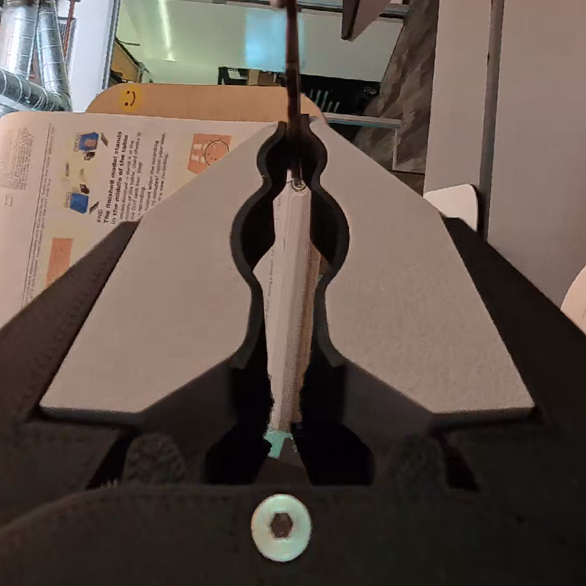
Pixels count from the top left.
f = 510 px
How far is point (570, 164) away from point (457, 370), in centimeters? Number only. 24.1
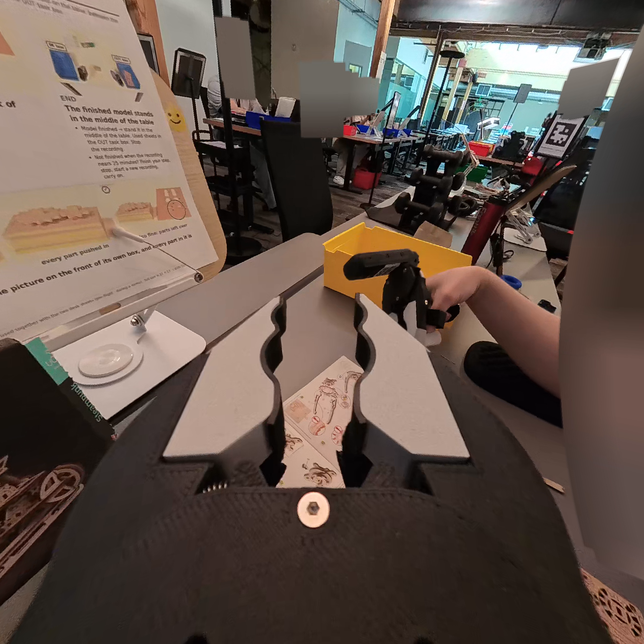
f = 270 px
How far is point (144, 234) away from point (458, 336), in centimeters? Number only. 54.7
